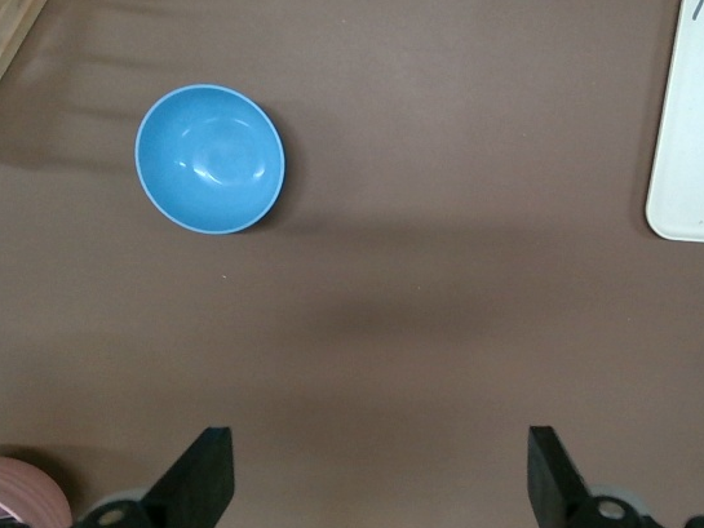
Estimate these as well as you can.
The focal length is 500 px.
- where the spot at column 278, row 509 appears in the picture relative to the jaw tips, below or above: below
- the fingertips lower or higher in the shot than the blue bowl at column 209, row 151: lower
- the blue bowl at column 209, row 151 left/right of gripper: left
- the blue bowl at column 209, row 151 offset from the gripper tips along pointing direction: 13.4 in
